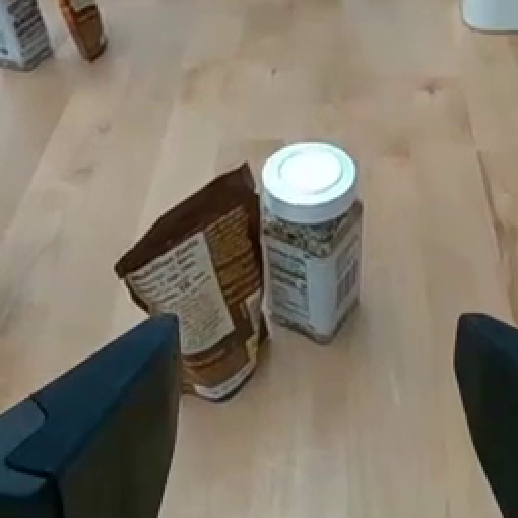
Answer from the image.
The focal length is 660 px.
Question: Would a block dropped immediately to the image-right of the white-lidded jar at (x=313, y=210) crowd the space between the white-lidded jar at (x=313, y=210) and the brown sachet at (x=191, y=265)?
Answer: no

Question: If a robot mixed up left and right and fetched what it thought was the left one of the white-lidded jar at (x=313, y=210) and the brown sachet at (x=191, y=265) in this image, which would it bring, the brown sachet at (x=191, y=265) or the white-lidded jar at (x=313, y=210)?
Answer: the white-lidded jar

